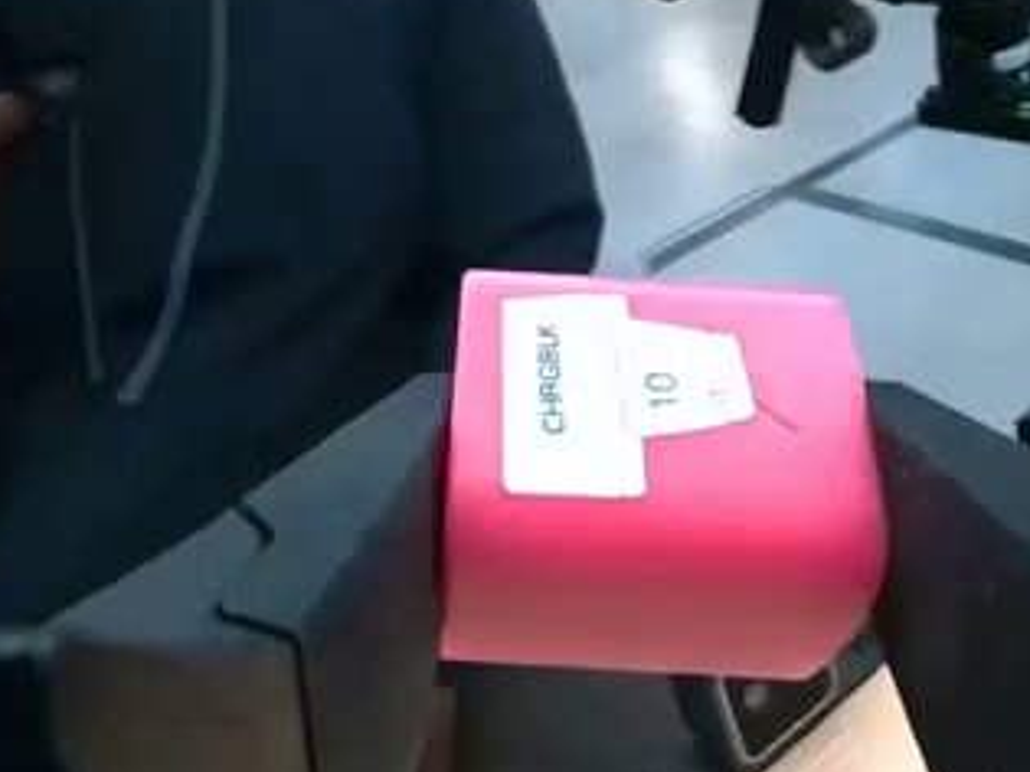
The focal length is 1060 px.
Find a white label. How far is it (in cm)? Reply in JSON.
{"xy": [570, 443], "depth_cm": 9.2}
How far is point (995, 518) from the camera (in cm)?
7.3
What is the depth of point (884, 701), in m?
0.343
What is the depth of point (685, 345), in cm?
10.0
